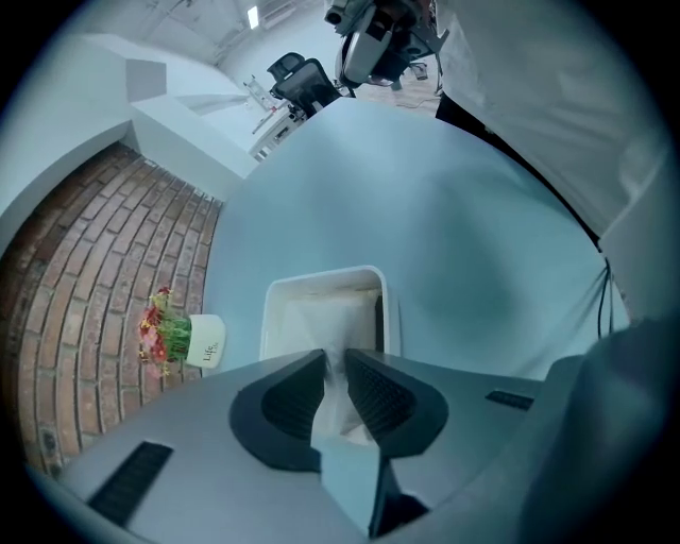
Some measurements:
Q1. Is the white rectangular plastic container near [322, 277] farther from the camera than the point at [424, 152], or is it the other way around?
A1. point at [424, 152]

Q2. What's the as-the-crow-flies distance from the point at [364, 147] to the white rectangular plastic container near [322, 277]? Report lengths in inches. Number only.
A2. 11.1

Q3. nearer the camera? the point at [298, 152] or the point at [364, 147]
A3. point at [364, 147]

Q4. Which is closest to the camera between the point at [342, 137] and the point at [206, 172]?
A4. point at [342, 137]

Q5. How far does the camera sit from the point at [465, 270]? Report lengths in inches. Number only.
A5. 5.1

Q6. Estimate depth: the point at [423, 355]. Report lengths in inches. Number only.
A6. 5.0

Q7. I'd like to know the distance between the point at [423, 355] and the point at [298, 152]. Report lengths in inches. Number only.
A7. 22.3

